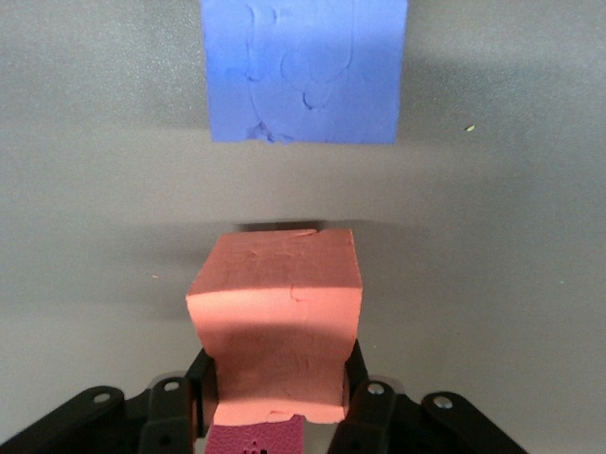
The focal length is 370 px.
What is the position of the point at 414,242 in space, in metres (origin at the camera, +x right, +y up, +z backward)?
(0.059, -0.006, -0.199)

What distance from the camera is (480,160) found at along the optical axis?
0.597 ft

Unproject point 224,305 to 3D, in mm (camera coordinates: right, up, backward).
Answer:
(-29, -27, -132)

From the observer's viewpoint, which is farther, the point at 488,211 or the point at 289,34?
the point at 488,211

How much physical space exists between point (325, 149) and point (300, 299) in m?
0.081

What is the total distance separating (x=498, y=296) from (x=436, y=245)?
2.10 inches

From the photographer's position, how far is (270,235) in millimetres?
178

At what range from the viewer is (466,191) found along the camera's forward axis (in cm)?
18.8

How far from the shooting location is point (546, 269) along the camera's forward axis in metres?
0.207

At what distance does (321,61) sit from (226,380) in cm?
11.9

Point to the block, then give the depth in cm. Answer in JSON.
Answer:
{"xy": [279, 304], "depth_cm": 13.1}

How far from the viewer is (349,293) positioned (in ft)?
0.423

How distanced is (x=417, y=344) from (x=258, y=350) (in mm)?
127

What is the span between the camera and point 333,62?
0.112 m

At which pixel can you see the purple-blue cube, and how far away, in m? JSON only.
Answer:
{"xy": [306, 71], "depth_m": 0.113}

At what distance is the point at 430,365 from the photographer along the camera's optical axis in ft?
0.765

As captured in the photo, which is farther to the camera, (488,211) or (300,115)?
(488,211)

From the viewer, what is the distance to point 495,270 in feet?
0.678

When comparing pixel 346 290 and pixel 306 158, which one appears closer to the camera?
pixel 346 290
